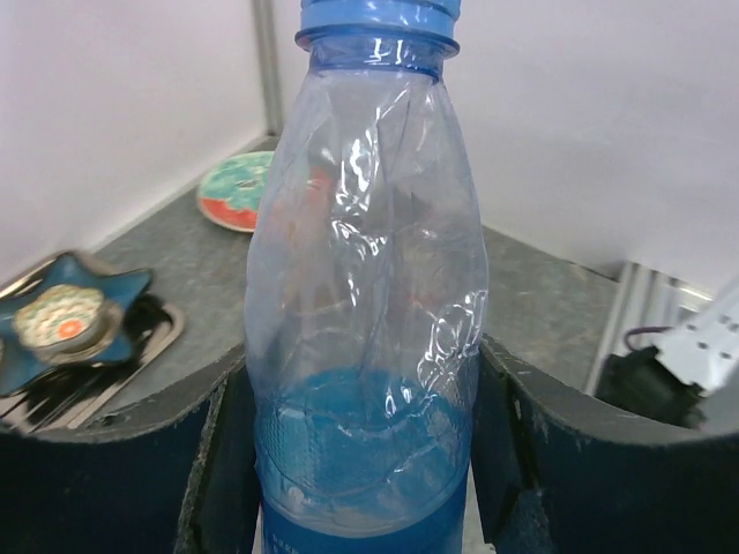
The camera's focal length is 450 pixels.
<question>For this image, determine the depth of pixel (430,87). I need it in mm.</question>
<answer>89</answer>
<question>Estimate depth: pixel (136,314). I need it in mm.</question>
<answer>608</answer>
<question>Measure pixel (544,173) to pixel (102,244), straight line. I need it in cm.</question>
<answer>70.7</answer>
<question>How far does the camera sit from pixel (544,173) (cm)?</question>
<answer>72.1</answer>
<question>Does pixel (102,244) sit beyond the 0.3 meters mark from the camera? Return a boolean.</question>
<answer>True</answer>
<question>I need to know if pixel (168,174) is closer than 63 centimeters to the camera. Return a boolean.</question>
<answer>False</answer>
